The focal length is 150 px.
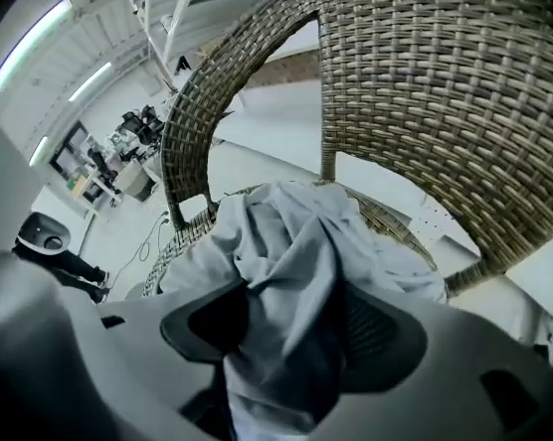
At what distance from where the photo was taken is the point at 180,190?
24.2 cm

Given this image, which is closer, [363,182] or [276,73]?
[363,182]

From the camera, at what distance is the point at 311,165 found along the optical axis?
0.583 meters

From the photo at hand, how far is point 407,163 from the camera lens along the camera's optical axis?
0.115m

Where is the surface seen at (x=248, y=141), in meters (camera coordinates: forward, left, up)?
(0.899, 0.192, 0.512)

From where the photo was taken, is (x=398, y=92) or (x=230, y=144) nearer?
(x=398, y=92)

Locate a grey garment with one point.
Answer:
(295, 257)

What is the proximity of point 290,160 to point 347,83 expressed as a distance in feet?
1.807

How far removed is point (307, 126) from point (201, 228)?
80.1 cm

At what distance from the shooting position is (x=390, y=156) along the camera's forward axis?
0.128 meters

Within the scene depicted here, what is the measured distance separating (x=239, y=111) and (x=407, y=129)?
6.072 ft

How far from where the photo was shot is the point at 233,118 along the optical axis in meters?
1.349

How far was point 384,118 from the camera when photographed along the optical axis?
0.109 m

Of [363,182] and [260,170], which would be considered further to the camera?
[260,170]

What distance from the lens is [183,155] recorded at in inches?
8.65

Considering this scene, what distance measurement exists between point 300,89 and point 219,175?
950 mm

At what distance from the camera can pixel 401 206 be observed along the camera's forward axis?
364mm

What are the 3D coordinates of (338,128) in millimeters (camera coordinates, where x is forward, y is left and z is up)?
(158, -76, 115)
